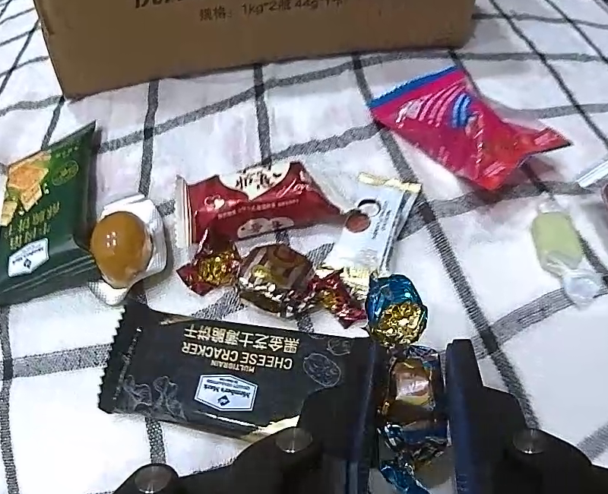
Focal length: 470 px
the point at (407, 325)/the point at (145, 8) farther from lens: point at (145, 8)
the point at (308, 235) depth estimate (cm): 17.7
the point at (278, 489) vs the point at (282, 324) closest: point at (278, 489)
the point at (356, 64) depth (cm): 24.1
